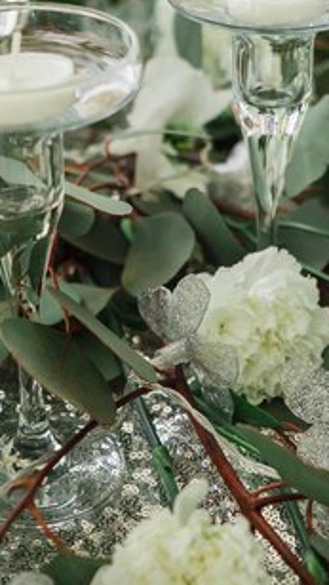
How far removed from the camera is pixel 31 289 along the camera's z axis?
0.69 metres

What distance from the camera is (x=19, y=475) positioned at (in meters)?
0.62

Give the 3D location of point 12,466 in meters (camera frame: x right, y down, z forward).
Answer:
(-0.08, 0.10, 0.74)

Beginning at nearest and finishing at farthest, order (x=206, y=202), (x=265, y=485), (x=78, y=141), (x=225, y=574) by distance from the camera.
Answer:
(x=225, y=574) < (x=265, y=485) < (x=206, y=202) < (x=78, y=141)

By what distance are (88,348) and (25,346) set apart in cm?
9

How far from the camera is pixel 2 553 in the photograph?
2.23ft

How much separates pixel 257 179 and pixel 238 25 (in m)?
0.12

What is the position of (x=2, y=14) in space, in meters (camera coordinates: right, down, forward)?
(-0.09, -0.16, 0.75)

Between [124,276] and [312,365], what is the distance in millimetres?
159

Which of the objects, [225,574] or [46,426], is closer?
[225,574]

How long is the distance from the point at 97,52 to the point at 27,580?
0.29 meters

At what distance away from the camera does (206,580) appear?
551 millimetres

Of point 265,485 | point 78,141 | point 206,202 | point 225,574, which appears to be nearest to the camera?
point 225,574

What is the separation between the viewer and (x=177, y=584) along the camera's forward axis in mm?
550

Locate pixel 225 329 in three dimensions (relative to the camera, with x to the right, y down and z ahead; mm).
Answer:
(33, 20, 712)

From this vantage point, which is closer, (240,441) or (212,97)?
(240,441)

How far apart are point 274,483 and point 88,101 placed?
0.21m

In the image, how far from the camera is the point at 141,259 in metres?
0.82

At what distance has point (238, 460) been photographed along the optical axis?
0.71 meters

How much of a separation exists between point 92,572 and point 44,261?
0.16 meters

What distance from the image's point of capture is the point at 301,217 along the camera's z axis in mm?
870

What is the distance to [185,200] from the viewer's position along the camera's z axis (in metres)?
0.86

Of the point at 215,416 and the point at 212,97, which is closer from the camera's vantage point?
the point at 215,416
